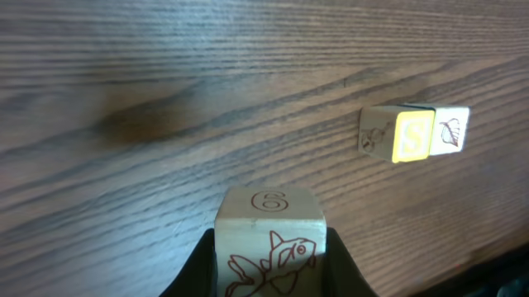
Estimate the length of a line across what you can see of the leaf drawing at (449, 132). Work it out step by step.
Actual size ≈ 1.5 cm
Edge pixels: (449, 120), (449, 143)
Size in the image = 143 - 120 = 23 px
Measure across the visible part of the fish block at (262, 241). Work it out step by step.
Actual size ≈ 3.0 cm
Edge pixels: (215, 241), (325, 241)
Size in the image = 325 - 215 = 110 px
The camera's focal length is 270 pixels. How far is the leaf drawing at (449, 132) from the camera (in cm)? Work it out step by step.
Depth = focal length · actual size / size in the image = 270 · 1.5 / 23 = 17.6 cm
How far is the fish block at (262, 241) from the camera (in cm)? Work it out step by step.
Depth = focal length · actual size / size in the image = 270 · 3.0 / 110 = 7.4 cm
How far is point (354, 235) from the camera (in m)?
0.20
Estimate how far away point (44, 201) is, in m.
0.12
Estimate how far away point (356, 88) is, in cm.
17.0
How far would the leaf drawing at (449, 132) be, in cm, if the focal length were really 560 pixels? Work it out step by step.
Depth = focal length · actual size / size in the image = 560 · 1.5 / 23 = 36.5 cm
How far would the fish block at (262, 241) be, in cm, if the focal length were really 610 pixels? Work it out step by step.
Depth = focal length · actual size / size in the image = 610 · 3.0 / 110 = 16.6 cm
